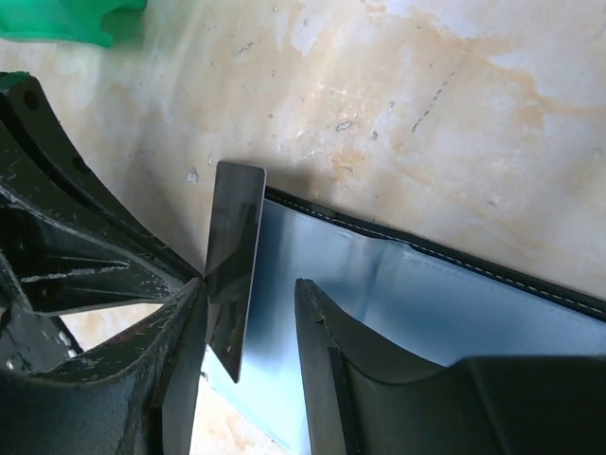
From where this photo was taken, how far away is point x=366, y=145, in cm? 15.1
What's the camera-distance offset of point x=345, y=34 beyond point x=593, y=175, in cm? 3.5
camera to point x=455, y=97 distance pls
I need it in cm. 13.4
